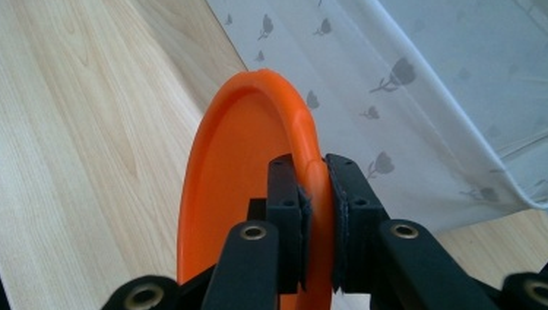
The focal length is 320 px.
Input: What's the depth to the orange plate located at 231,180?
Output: 20 cm or so.
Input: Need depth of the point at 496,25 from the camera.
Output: Its depth is about 39 cm.
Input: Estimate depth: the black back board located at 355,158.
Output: I don't see any black back board in this image.
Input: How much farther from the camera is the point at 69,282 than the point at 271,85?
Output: It's 13 cm farther away.
